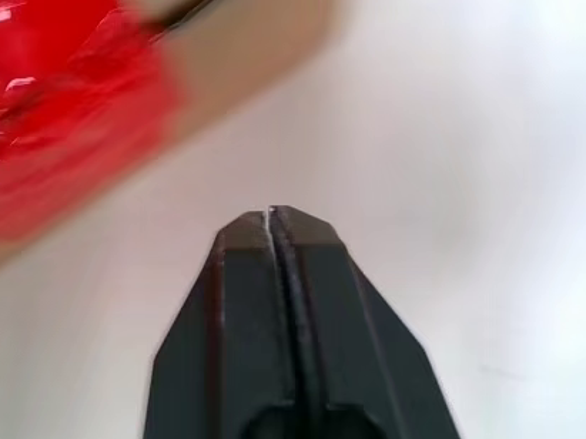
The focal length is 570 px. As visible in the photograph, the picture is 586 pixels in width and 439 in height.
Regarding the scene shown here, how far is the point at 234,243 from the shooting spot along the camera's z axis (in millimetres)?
78

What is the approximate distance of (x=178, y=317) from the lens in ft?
0.218

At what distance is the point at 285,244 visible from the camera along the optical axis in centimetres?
7.6

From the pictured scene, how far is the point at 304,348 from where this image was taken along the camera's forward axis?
64 millimetres

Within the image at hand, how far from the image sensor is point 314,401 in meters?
0.061

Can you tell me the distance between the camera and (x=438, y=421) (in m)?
0.061
